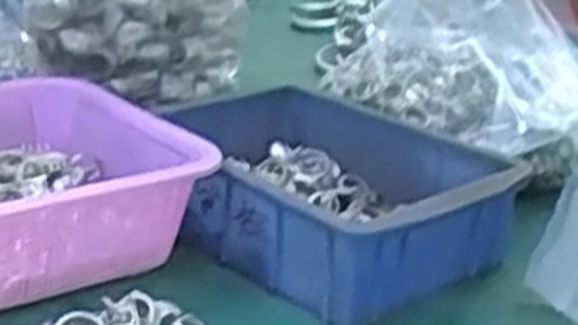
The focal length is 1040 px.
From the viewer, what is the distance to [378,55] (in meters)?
0.837

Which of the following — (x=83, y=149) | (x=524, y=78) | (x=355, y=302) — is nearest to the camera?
(x=355, y=302)

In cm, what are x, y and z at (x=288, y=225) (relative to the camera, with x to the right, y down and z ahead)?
(-0.1, 3.9, 63.6)

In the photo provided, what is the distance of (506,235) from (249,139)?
21.6 cm

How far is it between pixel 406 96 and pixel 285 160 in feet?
0.348

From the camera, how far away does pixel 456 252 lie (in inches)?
26.28

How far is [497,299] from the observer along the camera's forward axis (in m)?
0.679

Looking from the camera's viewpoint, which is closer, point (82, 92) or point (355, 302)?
point (355, 302)

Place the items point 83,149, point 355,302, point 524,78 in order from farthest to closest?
point 524,78 > point 83,149 > point 355,302

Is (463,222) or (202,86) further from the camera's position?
(202,86)

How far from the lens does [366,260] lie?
23.77 inches

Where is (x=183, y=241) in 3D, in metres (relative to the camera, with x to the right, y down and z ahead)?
(-0.070, 0.052, 0.688)

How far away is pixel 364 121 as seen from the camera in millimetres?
792

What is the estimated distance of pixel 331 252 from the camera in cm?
59.9

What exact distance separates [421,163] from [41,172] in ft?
0.892

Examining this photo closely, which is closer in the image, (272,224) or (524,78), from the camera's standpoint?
(272,224)

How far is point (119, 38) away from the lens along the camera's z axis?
0.810 metres

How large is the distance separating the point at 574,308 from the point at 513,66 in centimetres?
24.0

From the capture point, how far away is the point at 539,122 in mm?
777

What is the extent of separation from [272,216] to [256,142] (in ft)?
0.563

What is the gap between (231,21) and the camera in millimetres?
884

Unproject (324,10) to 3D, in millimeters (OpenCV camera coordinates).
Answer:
(45, -196, 1330)
